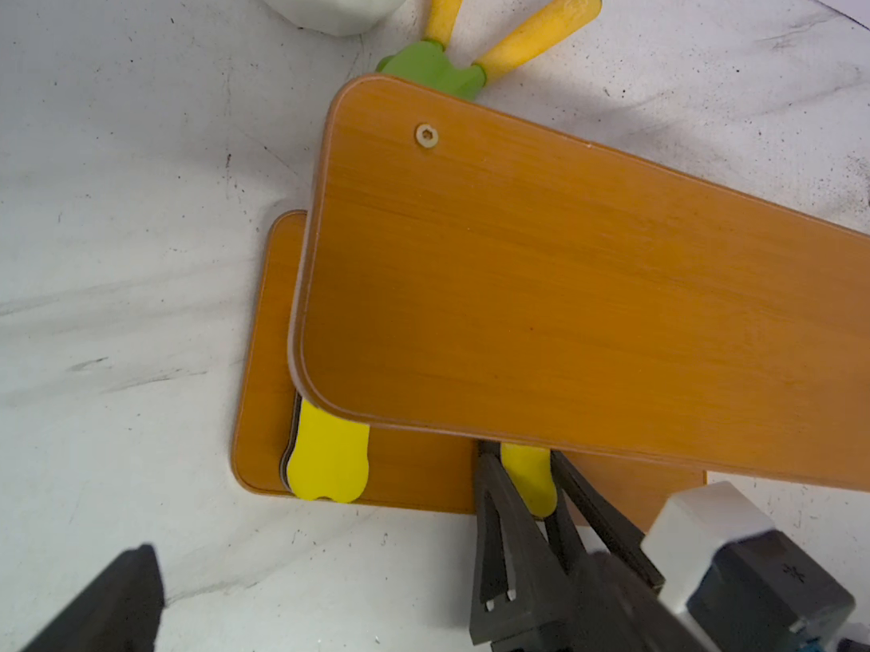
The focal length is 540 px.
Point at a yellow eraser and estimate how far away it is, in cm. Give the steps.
Location: (330, 452)
Opposite edges: (292, 446), (367, 465)
Size in the image = sqrt((367 - 292)**2 + (465 - 446)**2) = 77 px
Actual size ~ 3.7 cm
Depth = focal length * actual size / size in the image = 540 * 3.7 / 77 = 25.9 cm
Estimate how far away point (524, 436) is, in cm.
15.9
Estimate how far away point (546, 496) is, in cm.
28.6
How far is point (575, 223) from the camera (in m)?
0.177
